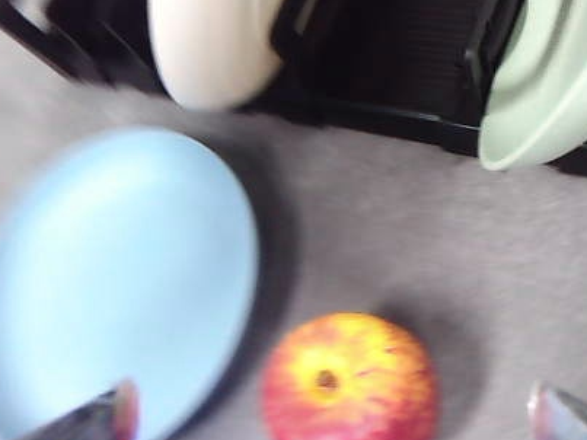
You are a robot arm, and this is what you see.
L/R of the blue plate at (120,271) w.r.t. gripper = left
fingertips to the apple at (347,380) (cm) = 12.4
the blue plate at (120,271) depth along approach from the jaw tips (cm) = 25.6
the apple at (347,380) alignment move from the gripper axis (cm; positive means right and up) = [0.4, -6.0]
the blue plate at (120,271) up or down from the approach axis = down
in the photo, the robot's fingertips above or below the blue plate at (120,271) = below
